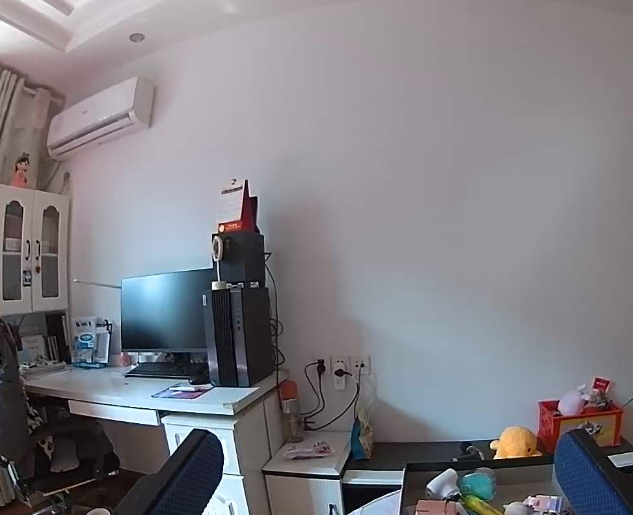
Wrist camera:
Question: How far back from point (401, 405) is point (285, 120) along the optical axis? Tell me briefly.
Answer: Close to 0.28 m.

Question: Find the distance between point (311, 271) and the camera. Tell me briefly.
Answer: About 1.75 m from the camera.

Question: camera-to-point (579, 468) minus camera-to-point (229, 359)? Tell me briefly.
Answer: Something like -1.37 m.

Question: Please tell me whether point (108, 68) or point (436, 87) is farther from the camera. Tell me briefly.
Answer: Farther: point (108, 68)

